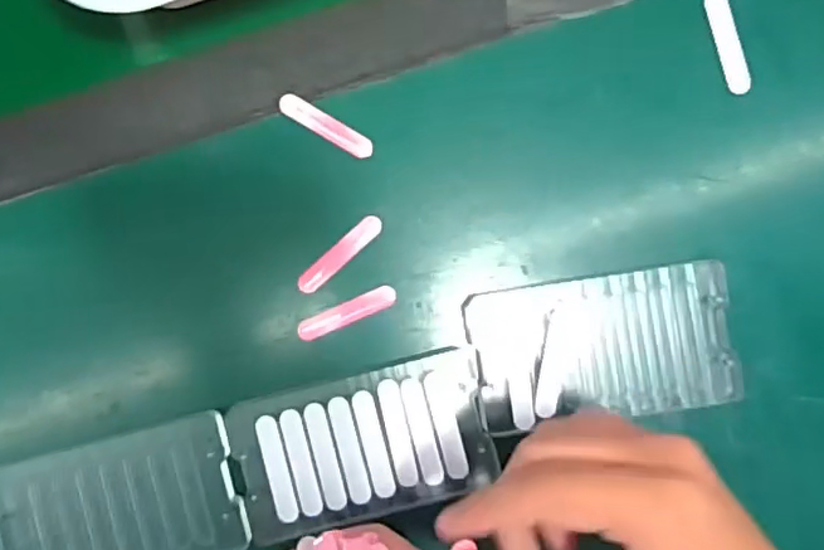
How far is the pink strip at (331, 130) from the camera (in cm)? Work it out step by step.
Opposite edges: (279, 99), (373, 154)
Actual span ~ 5.4 cm
Span in pixels = sqrt((373 - 279)**2 + (154 - 99)**2) = 109 px
Focal length ~ 720 px
Distance = focal length * actual span / span in pixels = 720 * 5.4 / 109 = 35.7 cm
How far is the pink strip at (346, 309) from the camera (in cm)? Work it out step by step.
Opposite edges: (297, 335), (396, 293)
Actual span ~ 5.3 cm
Span in pixels = sqrt((396 - 297)**2 + (335 - 293)**2) = 108 px
Distance = focal length * actual span / span in pixels = 720 * 5.3 / 108 = 35.3 cm
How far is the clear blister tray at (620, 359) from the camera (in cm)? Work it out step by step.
Opposite edges: (476, 368), (729, 331)
Actual span ~ 12.5 cm
Span in pixels = sqrt((729 - 476)**2 + (368 - 331)**2) = 256 px
Distance = focal length * actual span / span in pixels = 720 * 12.5 / 256 = 35.2 cm
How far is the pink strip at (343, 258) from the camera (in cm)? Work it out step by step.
Opposite edges: (300, 291), (380, 219)
Actual span ~ 5.4 cm
Span in pixels = sqrt((380 - 300)**2 + (291 - 219)**2) = 108 px
Distance = focal length * actual span / span in pixels = 720 * 5.4 / 108 = 36.0 cm
